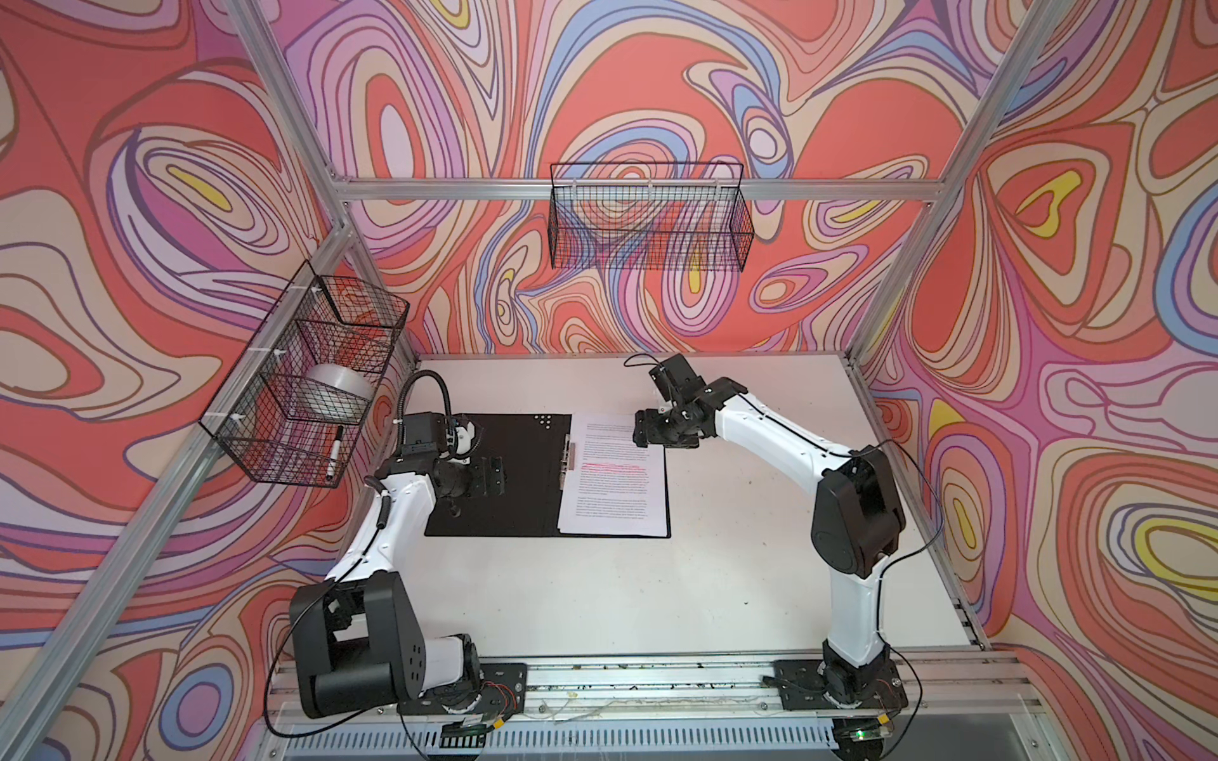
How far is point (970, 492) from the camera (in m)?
0.876
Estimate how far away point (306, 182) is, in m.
0.863
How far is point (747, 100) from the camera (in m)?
0.841
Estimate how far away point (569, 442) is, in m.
1.053
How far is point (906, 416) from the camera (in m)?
1.070
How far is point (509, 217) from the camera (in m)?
0.991
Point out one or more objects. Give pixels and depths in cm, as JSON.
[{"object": "white ventilation grille", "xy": [803, 739], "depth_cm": 71.0}, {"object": "silver tape roll", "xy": [340, 392], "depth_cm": 71.3}]
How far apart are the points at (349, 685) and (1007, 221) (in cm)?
113.7
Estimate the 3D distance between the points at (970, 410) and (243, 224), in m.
1.283
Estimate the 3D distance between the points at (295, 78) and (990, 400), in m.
1.324
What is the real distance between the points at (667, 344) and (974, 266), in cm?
66.8
